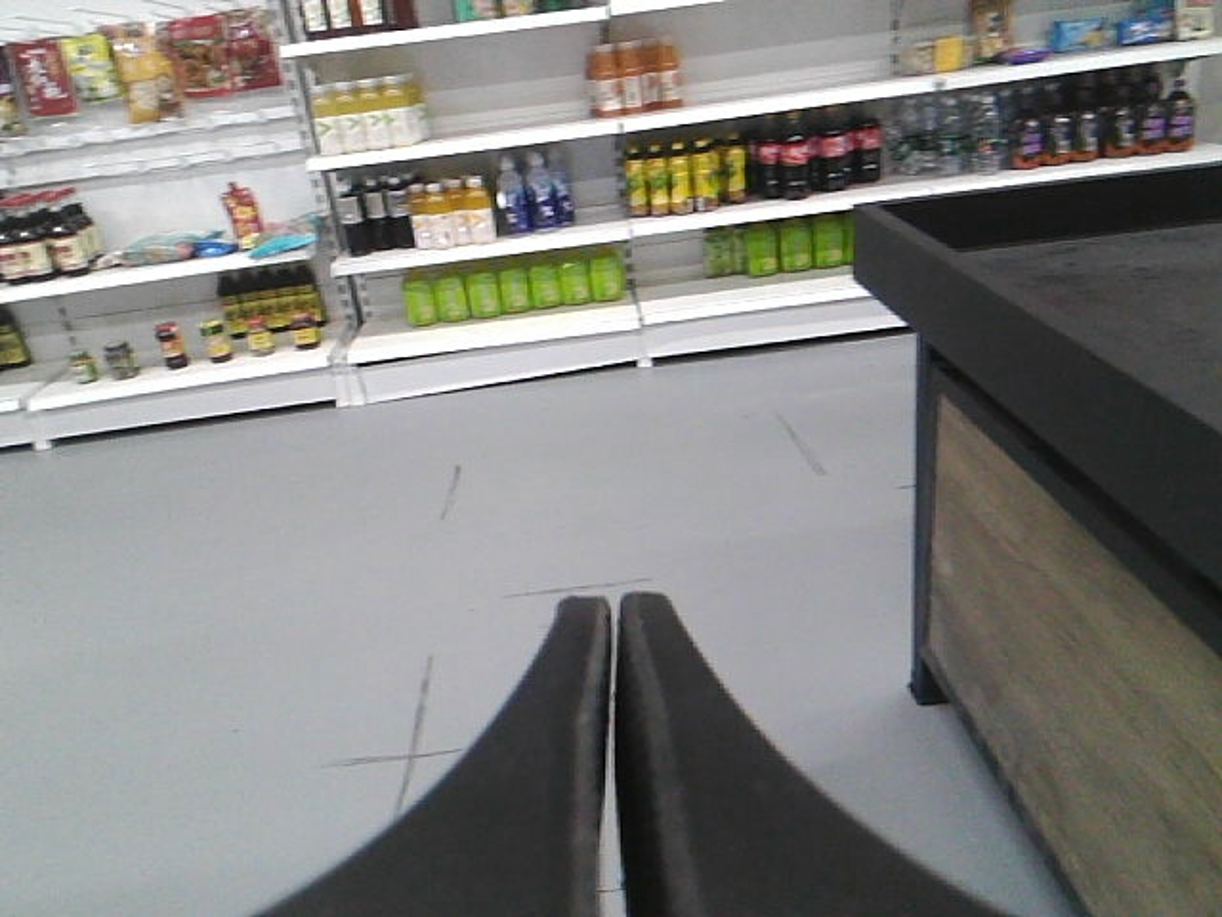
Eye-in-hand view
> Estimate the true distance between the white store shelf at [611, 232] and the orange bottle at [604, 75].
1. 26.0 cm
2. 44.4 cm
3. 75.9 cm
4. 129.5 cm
2. 44.4 cm
